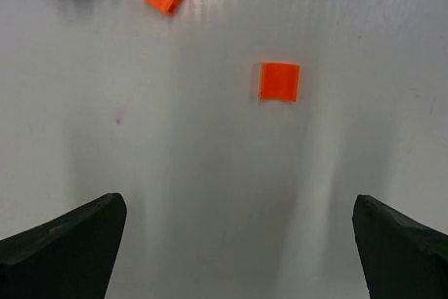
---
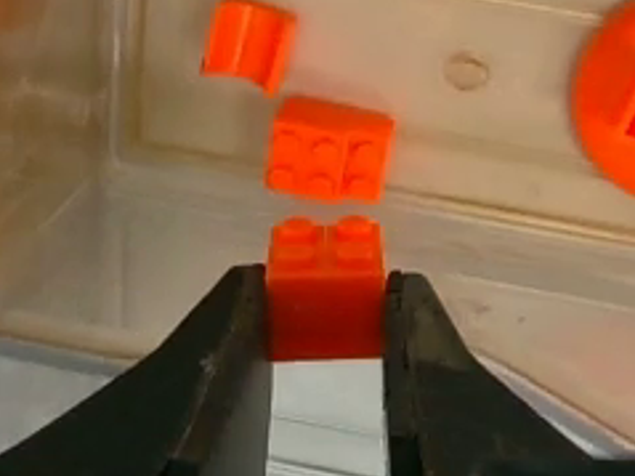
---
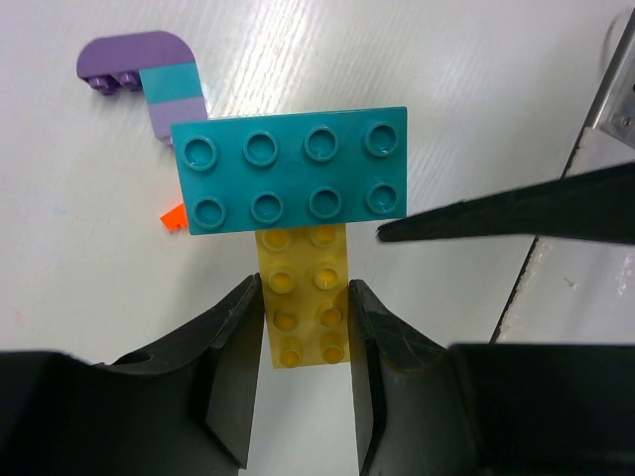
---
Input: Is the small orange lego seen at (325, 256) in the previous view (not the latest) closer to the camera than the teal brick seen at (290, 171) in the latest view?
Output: no
